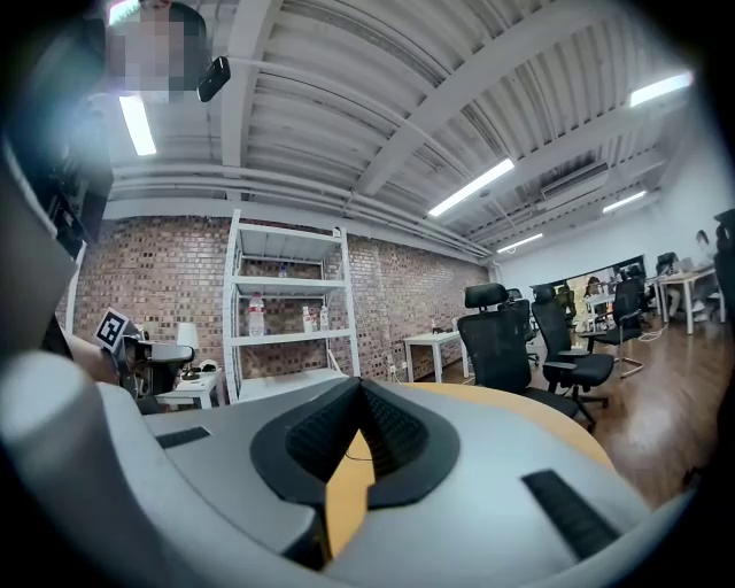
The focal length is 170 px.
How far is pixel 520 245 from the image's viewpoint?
3.28m

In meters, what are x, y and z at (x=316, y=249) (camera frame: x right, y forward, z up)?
(-0.494, 1.637, 0.425)

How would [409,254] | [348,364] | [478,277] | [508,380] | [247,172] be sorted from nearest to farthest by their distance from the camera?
[508,380]
[247,172]
[348,364]
[409,254]
[478,277]

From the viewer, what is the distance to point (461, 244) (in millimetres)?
3303

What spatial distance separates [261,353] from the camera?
1.50m

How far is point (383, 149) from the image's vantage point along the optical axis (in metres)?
1.58

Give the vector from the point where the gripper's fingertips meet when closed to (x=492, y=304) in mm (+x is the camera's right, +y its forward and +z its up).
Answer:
(912, 994, -31)

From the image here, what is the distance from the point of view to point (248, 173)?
127.3 centimetres

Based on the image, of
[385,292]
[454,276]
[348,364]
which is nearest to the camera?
[348,364]

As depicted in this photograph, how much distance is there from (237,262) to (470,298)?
2.04 m

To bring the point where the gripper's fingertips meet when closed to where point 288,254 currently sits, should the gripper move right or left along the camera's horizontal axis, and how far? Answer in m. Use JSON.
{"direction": "left", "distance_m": 0.788}

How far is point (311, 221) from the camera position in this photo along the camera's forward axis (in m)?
2.05

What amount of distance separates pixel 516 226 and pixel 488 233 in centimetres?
65.6

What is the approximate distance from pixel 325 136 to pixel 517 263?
4.65 m

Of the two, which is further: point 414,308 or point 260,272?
point 414,308

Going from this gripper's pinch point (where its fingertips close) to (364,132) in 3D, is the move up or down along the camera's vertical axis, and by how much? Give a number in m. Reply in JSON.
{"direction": "up", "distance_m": 1.699}

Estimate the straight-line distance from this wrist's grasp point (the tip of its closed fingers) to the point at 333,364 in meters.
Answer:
1.88

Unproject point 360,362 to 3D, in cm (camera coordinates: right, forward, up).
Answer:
(-8.4, 201.8, -83.6)

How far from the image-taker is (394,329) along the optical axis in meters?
2.38

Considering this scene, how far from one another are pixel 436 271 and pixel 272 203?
291.4 centimetres

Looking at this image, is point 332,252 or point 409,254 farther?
point 409,254

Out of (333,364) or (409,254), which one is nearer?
(333,364)

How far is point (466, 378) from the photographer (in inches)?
84.78

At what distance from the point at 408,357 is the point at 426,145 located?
2731 mm

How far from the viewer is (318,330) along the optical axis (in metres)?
1.79

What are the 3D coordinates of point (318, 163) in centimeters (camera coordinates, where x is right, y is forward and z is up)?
(-57.1, 174.2, 153.5)

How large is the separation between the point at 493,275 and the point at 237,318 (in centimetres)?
569.4
